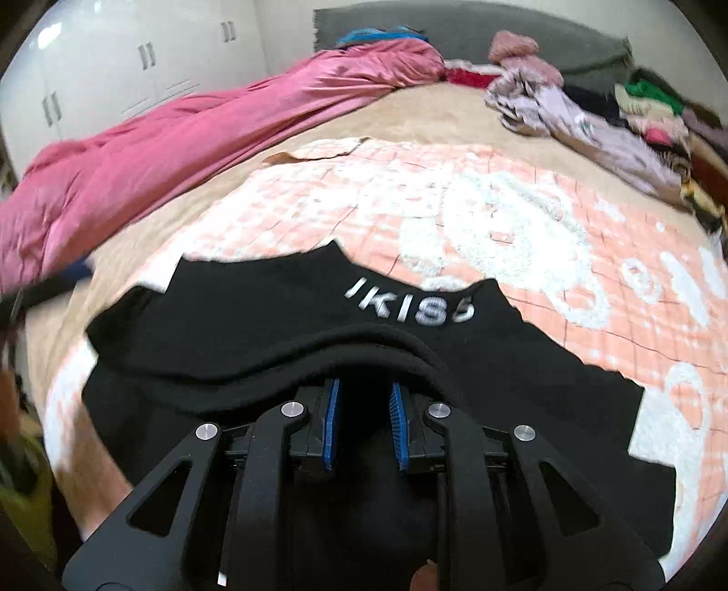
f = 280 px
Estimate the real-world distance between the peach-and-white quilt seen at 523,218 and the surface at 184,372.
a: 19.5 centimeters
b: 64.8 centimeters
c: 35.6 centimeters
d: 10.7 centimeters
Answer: c
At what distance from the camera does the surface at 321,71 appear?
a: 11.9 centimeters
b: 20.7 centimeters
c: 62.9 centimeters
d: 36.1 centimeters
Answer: c
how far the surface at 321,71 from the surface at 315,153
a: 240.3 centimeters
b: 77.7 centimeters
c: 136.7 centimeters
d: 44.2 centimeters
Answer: d
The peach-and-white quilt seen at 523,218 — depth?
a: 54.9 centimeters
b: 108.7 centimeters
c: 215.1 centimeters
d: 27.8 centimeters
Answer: d
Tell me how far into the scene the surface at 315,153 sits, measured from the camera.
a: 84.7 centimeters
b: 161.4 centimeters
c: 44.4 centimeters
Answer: c
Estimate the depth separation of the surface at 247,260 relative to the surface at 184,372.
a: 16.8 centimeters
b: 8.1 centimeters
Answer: b
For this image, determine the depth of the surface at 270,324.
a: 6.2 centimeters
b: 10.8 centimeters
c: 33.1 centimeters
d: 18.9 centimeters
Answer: d
